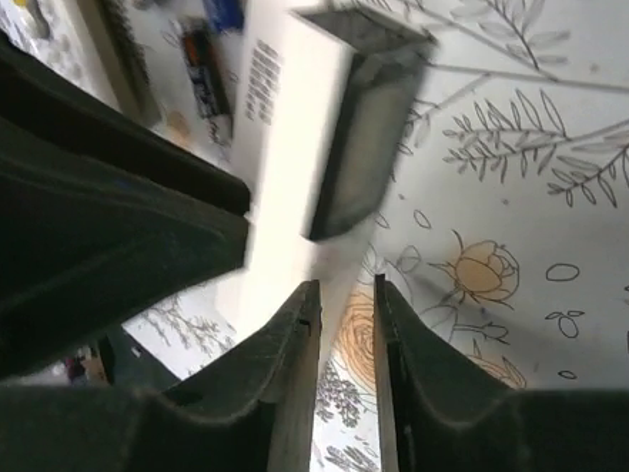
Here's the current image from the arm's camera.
Query: Looking at this photo, what's the depth of the point at 435,156?
Result: 13.9 cm
Query: Looking at this photo, what's the depth of the point at 84,190?
Result: 13.3 cm
Query: Looking at this photo, what's the depth of the point at 207,109?
Result: 19.4 cm
Query: Looking at this photo, what's the depth of the point at 582,378?
Result: 13.1 cm
